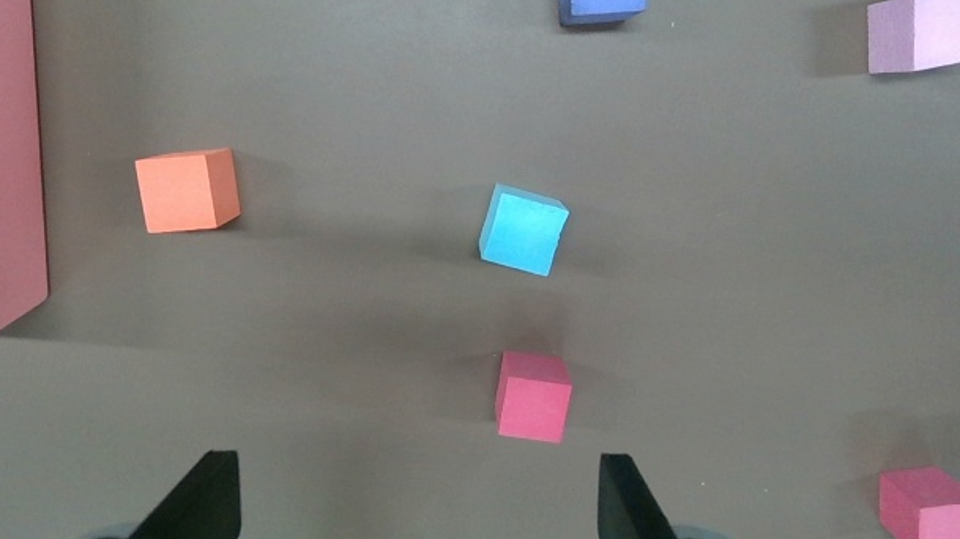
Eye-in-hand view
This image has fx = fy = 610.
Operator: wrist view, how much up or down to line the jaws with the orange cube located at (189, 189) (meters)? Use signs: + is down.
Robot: -0.071
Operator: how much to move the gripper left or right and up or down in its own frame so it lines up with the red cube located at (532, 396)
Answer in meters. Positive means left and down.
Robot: [-0.074, 0.115]
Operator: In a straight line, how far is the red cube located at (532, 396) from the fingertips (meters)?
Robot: 0.401
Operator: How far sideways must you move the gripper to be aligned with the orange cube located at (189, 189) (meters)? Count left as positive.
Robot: 0.216
